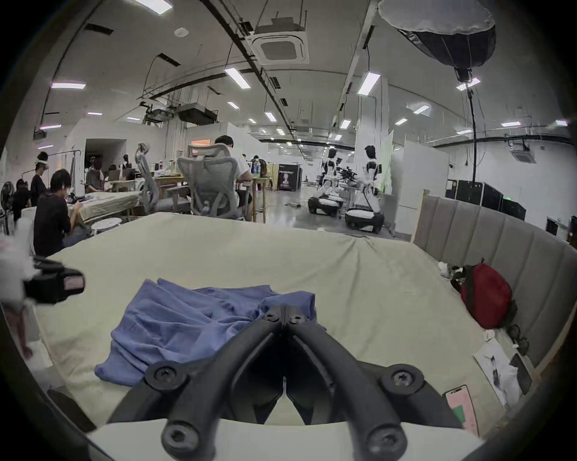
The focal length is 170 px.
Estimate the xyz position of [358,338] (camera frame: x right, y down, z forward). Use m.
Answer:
(0.156, 0.240, 0.312)

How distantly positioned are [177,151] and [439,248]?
28.140 ft

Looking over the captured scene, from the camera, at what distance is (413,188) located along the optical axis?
8.117 feet

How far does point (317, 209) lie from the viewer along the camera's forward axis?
3.789 m

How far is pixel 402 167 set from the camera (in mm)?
2492

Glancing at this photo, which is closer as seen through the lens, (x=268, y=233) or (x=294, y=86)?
(x=268, y=233)

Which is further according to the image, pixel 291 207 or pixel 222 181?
pixel 291 207

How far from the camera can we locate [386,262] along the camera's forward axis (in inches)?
26.99

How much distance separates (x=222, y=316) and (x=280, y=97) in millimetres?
8698

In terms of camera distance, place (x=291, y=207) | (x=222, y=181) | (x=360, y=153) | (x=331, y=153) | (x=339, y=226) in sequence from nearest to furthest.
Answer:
(x=222, y=181) → (x=339, y=226) → (x=331, y=153) → (x=291, y=207) → (x=360, y=153)

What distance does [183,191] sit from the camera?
156.9cm

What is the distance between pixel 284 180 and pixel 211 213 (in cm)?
620.6

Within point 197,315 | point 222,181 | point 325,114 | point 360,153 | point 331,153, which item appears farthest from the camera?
point 325,114

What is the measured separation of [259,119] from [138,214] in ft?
24.060

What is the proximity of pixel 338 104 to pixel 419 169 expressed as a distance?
17.369ft

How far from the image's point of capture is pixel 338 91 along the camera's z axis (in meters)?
5.239

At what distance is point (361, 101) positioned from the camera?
4.514 meters

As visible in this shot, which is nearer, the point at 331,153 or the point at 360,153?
the point at 331,153

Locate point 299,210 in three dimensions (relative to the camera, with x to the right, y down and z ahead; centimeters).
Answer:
(25.4, -47.6, 405.8)

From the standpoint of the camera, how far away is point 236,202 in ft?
4.898

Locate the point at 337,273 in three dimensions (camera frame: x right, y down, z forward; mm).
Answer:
(176, 152, 583)

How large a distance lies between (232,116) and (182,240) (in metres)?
8.412

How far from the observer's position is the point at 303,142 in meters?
7.014
